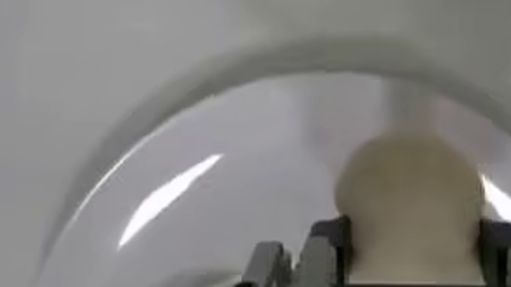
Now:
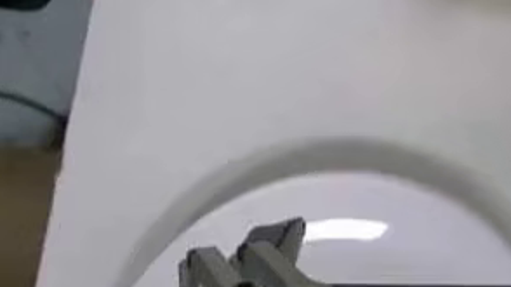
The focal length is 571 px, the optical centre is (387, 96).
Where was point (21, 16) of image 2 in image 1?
out of view
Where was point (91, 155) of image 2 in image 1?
out of view
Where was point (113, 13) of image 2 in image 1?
out of view
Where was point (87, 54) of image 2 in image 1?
out of view
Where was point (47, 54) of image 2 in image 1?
hidden
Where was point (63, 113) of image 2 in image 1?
hidden
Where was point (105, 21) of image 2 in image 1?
out of view
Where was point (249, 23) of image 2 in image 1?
out of view
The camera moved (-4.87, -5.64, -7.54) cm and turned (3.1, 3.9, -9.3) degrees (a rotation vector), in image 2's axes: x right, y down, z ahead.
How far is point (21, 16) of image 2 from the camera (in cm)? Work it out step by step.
Same point in image 1: out of view, so can't triangulate
Depth by eye ≈ 84.5 cm
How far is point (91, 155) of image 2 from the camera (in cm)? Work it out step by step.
Same point in image 1: out of view, so can't triangulate
Depth by eye ≈ 38.8 cm
